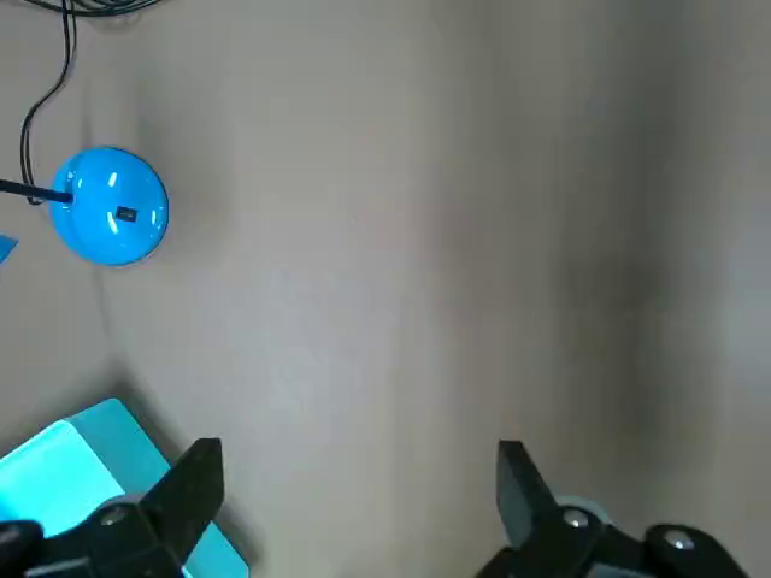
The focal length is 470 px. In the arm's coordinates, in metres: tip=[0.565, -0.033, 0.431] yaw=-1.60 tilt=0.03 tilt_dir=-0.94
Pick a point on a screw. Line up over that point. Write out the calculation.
Screw: pixel (678, 538)
Going straight down, the gripper lands at: (379, 298)
Error right in the picture ≈ 0.063 m
Error up in the picture ≈ 0.011 m (measured in the arm's xy plane; from this camera angle, the point appears below the landing spot)
Picture right, in the arm's axes = (cos(yaw), sin(yaw)) = (cos(-1.60), sin(-1.60)) = (-0.029, -1.000)
Picture up, in the arm's axes = (-sin(yaw), cos(yaw)) = (1.000, -0.029)
Move = error right * picture right + error up * picture up = 0.063 * (-0.029, -1.000) + 0.011 * (1.000, -0.029) = (0.009, -0.063) m
Target = tip + move = (0.565, -0.033) + (0.009, -0.063) = (0.574, -0.096) m
Distance to move = sqrt(0.009^2 + (-0.063)^2) = 0.064 m
Lined up before the move (within 0.02 m)? 0.064 >= 0.02, so no
